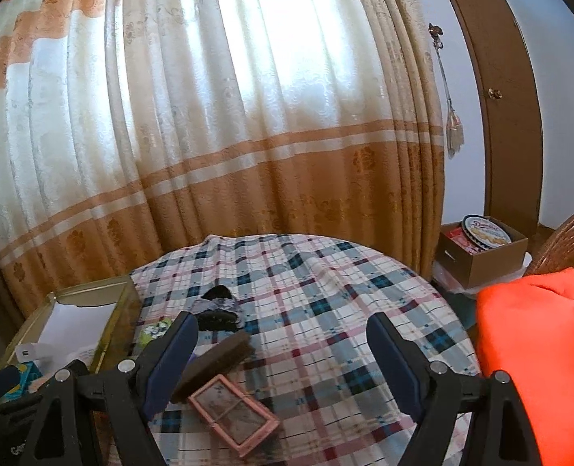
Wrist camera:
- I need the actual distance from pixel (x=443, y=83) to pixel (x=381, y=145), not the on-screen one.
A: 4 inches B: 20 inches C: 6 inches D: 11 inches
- B
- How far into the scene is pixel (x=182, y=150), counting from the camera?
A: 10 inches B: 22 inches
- B
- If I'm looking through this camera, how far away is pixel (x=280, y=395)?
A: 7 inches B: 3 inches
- A
